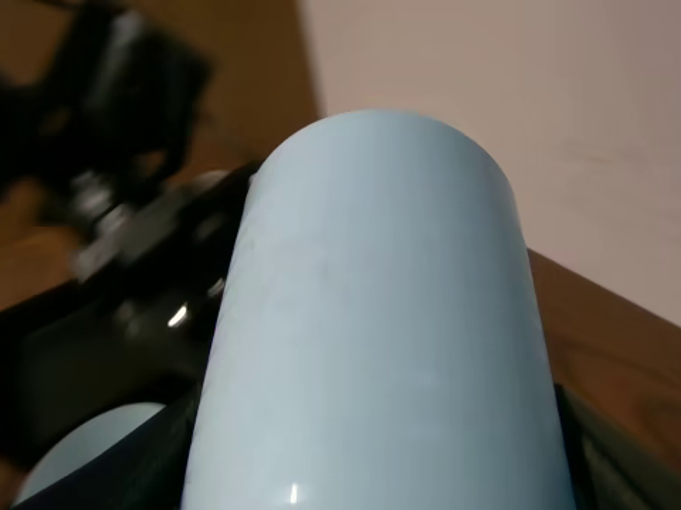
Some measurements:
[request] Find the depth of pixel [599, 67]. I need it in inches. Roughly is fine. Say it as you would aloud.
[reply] fifteen inches
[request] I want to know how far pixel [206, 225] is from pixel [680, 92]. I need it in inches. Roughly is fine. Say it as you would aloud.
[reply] fifteen inches
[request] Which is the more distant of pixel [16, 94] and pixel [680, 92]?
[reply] pixel [680, 92]
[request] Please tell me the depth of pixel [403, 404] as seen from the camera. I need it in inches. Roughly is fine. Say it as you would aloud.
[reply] three inches
